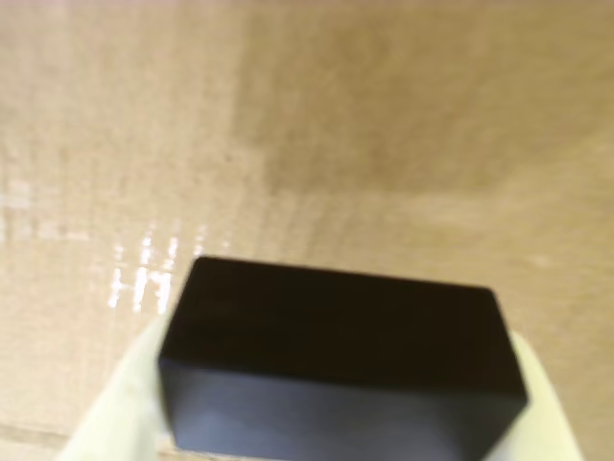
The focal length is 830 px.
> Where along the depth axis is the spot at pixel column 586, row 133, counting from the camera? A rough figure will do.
Roughly 13 cm.
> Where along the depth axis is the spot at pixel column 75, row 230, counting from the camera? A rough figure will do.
Roughly 13 cm.
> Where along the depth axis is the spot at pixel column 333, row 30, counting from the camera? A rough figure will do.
Roughly 11 cm.
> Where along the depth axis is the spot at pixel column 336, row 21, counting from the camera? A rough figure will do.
Roughly 11 cm.
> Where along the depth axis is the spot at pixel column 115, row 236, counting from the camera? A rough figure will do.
Roughly 13 cm.
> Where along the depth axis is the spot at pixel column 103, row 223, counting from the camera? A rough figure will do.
Roughly 13 cm.
